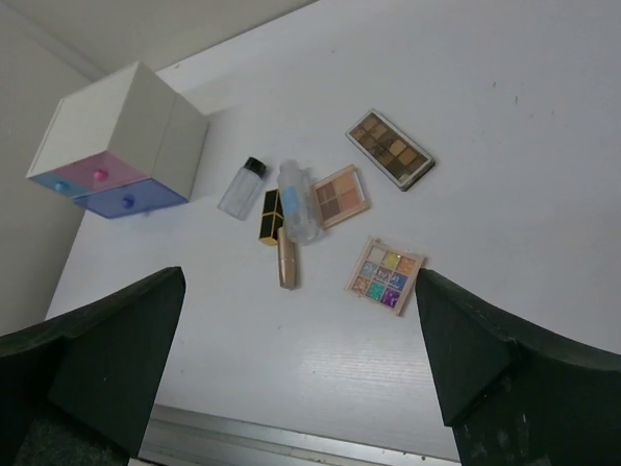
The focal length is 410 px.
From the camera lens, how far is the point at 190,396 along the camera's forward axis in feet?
1.742

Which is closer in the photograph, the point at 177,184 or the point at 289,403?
the point at 289,403

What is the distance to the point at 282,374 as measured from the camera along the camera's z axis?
473mm

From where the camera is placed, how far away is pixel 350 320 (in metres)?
0.456

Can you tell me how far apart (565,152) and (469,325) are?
0.392 meters

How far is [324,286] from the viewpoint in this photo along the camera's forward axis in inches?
19.29

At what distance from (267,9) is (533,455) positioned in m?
0.864

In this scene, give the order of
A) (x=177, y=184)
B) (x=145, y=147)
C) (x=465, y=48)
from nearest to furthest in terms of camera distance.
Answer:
(x=465, y=48)
(x=145, y=147)
(x=177, y=184)

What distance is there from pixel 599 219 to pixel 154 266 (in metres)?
0.606

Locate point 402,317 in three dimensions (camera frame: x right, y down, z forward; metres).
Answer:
(0.096, 0.088, 0.426)

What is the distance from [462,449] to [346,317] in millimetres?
359

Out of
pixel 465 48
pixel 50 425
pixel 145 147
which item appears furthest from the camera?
pixel 145 147

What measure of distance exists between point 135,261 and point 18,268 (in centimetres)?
29.6

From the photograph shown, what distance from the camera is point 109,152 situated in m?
0.570

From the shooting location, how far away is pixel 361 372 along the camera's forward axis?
42.6cm

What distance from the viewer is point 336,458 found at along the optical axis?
0.409m

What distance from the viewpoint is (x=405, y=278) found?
43.7 centimetres

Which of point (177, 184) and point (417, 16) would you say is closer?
point (417, 16)

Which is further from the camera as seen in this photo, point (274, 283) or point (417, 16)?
point (417, 16)

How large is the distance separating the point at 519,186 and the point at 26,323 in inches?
35.46

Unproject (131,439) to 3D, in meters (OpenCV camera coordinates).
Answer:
(-0.049, 0.057, 0.112)

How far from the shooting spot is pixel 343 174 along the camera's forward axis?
0.533 m

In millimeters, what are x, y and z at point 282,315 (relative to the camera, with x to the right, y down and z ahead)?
(-34, 101, 504)
